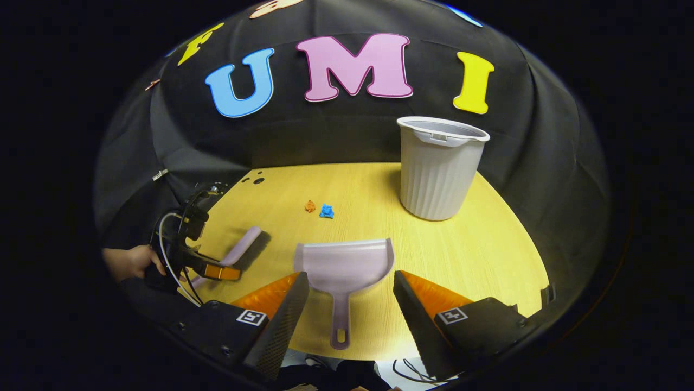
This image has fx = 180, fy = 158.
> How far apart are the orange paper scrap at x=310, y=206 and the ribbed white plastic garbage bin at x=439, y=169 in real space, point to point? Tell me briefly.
Just about 13.9 in.
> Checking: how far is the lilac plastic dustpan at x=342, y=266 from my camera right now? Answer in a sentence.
It's roughly 12.8 in from the lens.
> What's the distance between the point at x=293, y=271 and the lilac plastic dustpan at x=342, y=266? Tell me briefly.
4.2 in
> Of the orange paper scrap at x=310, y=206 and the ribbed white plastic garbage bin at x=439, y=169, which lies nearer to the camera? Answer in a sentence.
Pretty sure it's the ribbed white plastic garbage bin.
